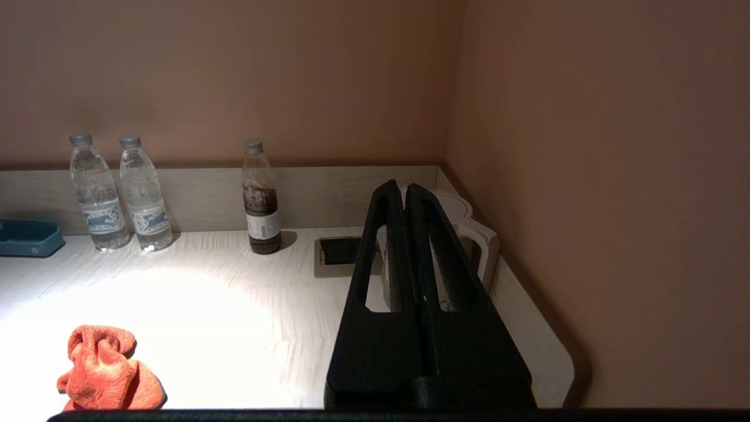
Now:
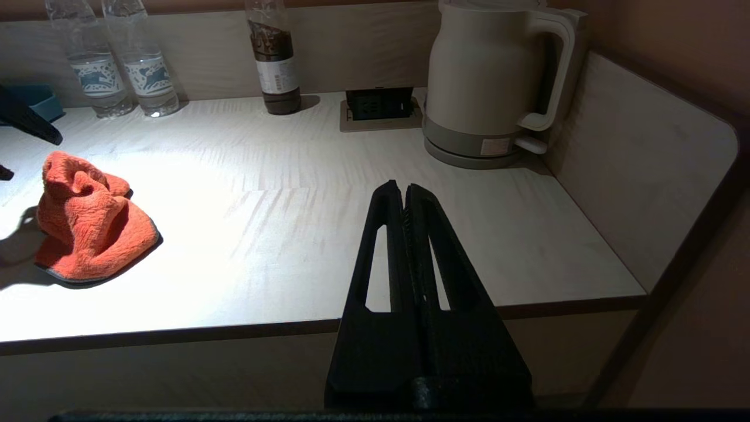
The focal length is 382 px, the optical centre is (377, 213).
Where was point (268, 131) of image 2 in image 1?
[252, 273]
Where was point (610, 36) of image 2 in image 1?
[514, 247]
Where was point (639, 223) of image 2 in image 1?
[534, 394]
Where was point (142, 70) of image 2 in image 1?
[145, 216]
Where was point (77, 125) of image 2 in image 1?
[78, 258]
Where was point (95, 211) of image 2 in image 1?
[118, 383]
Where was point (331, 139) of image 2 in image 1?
[307, 286]
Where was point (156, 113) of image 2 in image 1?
[151, 247]
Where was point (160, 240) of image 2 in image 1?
[166, 399]
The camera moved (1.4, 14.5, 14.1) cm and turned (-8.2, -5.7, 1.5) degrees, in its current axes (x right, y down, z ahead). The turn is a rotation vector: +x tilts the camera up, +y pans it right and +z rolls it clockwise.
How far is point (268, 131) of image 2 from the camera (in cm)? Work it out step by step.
In image 1: (252, 273)
Lens distortion: small
Without the rotation = (252, 273) rotated by (8.2, 5.7, -1.5) degrees = (295, 220)
Shift in y = 220 - 131 = 89 px
Pixels from centre = 220 - 213 = 7 px
Depth = (focal length * move down - pixels from centre * move ahead) / shift = (382 * 14.5 - 7 * 14.1) / 89 = (5539 - 98.7) / 89 = 5440.3 / 89 = 61.1 cm
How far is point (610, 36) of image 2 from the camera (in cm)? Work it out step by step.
In image 1: (514, 247)
Lens distortion: small
Without the rotation = (514, 247) rotated by (8.2, 5.7, -1.5) degrees = (559, 188)
Shift in y = 188 - 36 = 152 px
Pixels from centre = 188 - 213 = -25 px
Depth = (focal length * move down - pixels from centre * move ahead) / shift = (382 * 14.5 - (-25) * 14.1) / 152 = (5539 - (-352.5)) / 152 = 5891.5 / 152 = 38.8 cm
